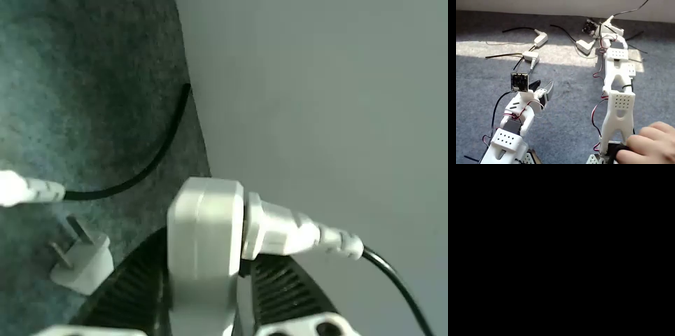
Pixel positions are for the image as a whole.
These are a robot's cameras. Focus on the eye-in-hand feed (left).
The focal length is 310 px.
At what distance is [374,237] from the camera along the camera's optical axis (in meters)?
0.230

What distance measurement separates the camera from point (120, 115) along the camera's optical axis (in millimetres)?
163

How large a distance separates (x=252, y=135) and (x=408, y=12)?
11.3 cm

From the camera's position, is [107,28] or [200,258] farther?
[107,28]

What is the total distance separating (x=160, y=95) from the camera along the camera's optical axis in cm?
19.2

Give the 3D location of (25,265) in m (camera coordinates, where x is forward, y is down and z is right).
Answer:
(0.119, 0.036, -0.078)

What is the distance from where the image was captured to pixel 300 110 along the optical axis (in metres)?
0.204

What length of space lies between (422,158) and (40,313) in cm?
21.3

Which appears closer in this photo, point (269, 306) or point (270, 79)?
point (269, 306)

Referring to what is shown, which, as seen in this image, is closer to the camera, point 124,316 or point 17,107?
point 124,316

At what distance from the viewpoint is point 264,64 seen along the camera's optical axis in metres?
0.198

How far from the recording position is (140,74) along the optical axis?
0.176 metres

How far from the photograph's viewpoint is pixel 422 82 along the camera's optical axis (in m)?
0.173

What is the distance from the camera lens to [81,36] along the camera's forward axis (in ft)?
0.464

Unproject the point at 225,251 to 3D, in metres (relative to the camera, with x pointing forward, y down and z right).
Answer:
(0.089, 0.023, -0.002)

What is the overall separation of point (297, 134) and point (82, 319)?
169 millimetres

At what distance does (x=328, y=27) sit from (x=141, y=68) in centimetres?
10.6
